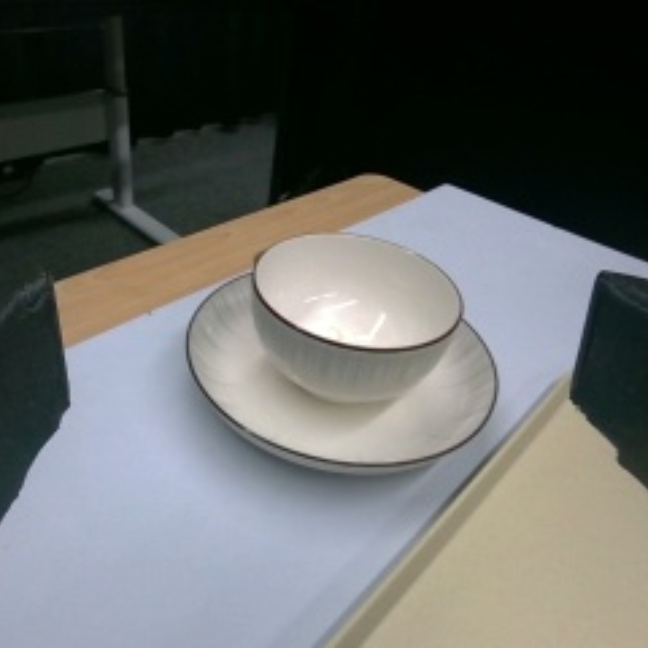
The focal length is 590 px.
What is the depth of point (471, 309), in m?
0.454
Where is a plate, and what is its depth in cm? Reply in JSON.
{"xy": [373, 438], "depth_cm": 32.3}
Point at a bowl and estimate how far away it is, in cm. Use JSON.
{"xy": [357, 303], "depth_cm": 36.9}
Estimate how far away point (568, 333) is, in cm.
44.0
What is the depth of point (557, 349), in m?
0.421
